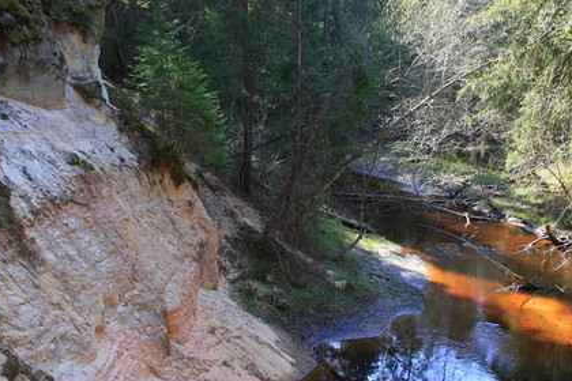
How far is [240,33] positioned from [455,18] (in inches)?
295

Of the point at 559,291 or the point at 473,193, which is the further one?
the point at 473,193

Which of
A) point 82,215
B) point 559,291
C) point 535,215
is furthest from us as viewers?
point 535,215

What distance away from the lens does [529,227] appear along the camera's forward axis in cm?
2404

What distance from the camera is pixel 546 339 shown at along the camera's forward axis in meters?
14.5

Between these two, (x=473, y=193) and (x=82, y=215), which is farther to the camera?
(x=473, y=193)

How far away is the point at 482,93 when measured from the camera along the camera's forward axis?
68.7 feet

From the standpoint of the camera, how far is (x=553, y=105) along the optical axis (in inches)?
719

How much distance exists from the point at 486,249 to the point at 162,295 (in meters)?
14.9

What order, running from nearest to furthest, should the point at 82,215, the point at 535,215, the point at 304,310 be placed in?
the point at 82,215
the point at 304,310
the point at 535,215

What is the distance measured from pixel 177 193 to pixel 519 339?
8885 millimetres

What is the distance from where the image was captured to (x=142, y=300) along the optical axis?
31.1 feet

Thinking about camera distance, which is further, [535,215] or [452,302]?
[535,215]

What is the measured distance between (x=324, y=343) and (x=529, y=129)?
32.6ft

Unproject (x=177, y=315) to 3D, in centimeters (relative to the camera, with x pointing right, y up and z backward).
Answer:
(-184, -212, -1030)

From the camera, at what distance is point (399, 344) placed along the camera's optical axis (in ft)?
46.2

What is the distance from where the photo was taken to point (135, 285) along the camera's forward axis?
944 centimetres

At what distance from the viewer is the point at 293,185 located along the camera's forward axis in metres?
15.7

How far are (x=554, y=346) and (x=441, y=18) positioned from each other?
35.8ft

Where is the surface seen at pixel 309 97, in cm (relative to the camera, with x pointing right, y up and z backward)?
(63, 243, -1603)

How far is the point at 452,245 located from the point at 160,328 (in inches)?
617

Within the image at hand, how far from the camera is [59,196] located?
8.53 metres

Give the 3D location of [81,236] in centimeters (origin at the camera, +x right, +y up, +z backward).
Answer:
(-291, -66, -871)
